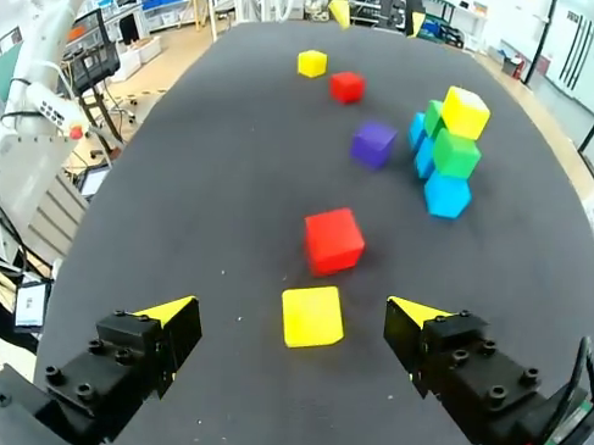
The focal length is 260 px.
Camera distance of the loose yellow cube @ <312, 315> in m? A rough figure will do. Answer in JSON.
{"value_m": 0.13}

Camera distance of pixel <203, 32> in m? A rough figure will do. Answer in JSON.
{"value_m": 2.74}

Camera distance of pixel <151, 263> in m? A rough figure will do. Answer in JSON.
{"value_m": 0.18}

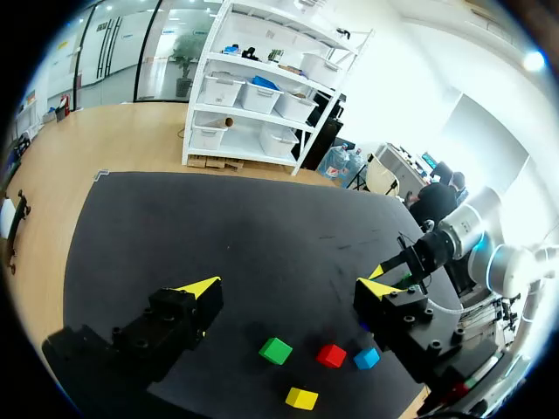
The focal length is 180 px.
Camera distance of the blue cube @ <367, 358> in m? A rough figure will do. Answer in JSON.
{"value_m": 0.22}

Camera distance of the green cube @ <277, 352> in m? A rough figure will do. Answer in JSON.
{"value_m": 0.19}

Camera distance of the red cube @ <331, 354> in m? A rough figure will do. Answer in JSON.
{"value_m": 0.21}

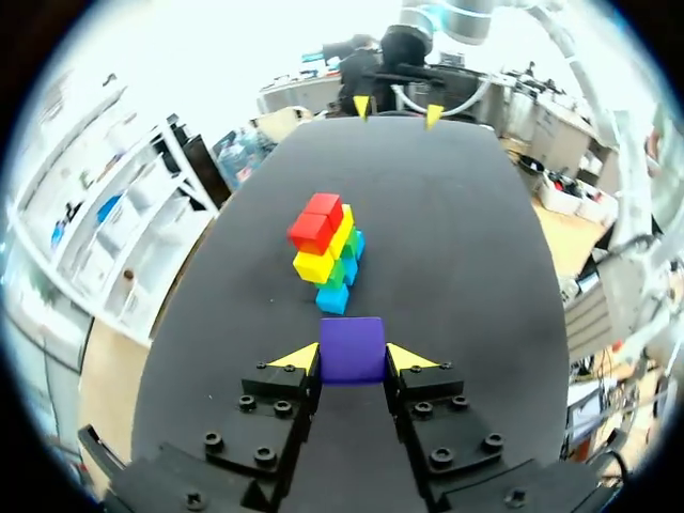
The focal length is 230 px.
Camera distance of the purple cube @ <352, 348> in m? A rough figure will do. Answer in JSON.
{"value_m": 0.10}

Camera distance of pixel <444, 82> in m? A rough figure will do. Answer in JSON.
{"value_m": 0.24}

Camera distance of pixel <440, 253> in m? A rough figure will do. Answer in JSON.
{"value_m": 0.31}

